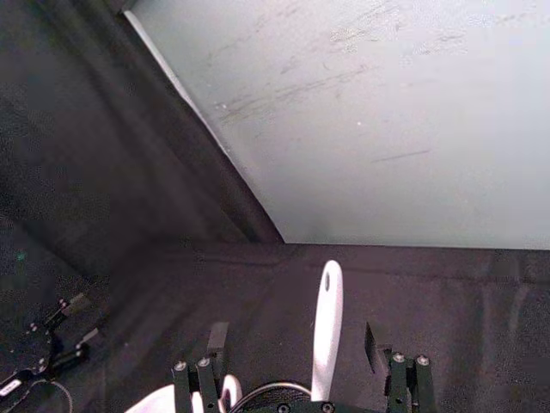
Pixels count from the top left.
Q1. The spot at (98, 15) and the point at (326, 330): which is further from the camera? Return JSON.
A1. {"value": "spot at (98, 15)"}

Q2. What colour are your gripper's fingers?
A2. The gripper's fingers are black.

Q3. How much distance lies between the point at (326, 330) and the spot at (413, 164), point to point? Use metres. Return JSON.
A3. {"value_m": 0.577}

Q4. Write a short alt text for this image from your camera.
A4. White handle upright between black gripper fingers

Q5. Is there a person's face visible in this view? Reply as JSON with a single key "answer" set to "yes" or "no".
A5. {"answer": "no"}

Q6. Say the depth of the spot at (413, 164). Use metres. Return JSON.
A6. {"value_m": 0.666}

